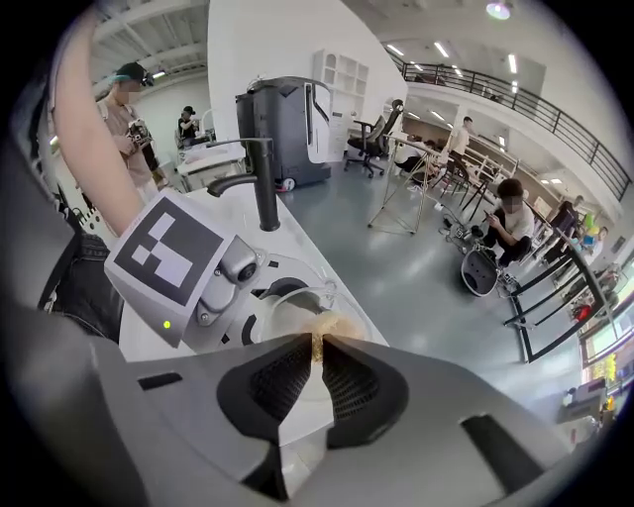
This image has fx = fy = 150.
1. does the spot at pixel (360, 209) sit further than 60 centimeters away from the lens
yes
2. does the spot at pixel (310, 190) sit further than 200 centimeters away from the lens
no
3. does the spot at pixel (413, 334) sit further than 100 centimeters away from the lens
no
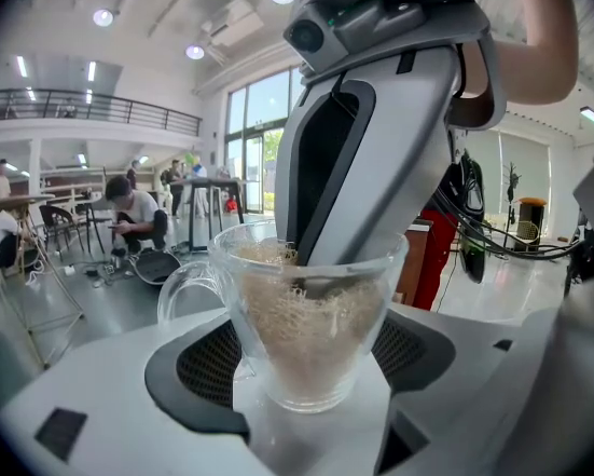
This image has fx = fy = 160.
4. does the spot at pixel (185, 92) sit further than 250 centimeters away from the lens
yes
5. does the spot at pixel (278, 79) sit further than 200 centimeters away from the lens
yes
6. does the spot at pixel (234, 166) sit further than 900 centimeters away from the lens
no
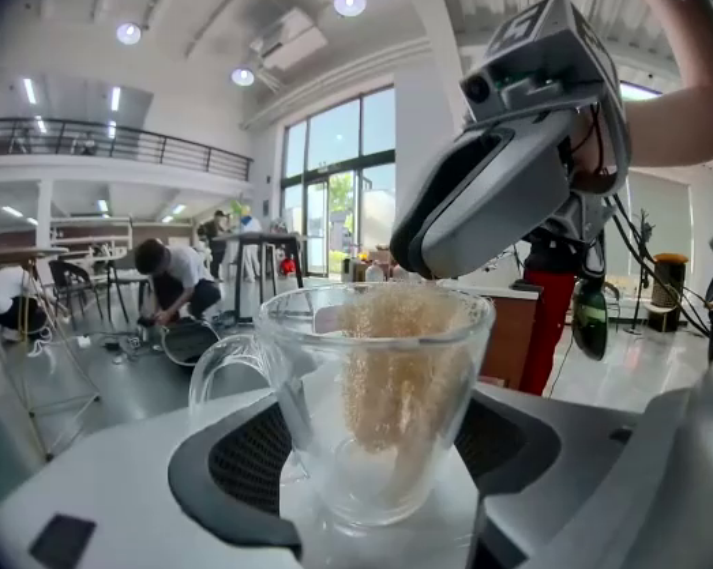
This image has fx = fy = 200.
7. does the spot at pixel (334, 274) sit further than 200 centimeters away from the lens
yes
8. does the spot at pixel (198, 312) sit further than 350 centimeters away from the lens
no
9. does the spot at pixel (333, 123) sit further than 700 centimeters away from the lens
no
